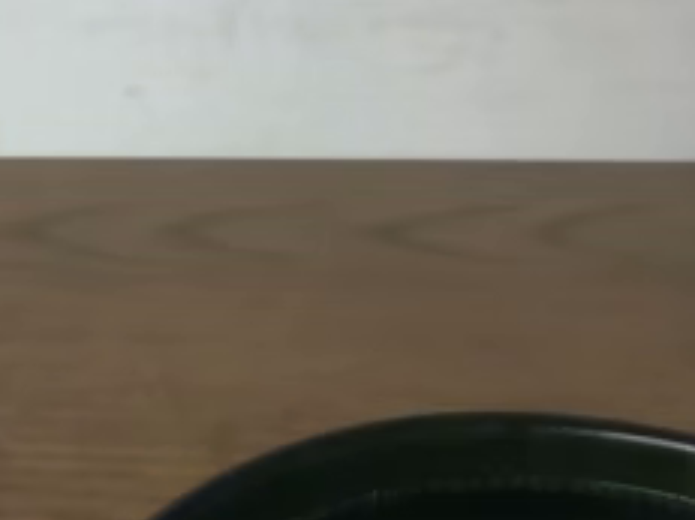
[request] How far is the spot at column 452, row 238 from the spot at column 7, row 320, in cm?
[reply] About 24.6 centimeters.
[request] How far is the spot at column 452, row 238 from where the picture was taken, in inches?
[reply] About 21.8 inches.
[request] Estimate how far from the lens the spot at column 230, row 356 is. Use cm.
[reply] About 42.7 centimeters.
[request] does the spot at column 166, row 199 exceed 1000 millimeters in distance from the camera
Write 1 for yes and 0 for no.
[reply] 0
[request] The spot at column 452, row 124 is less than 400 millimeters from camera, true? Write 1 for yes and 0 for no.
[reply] 0
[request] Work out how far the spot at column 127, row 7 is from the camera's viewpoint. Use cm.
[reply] About 56.2 centimeters.
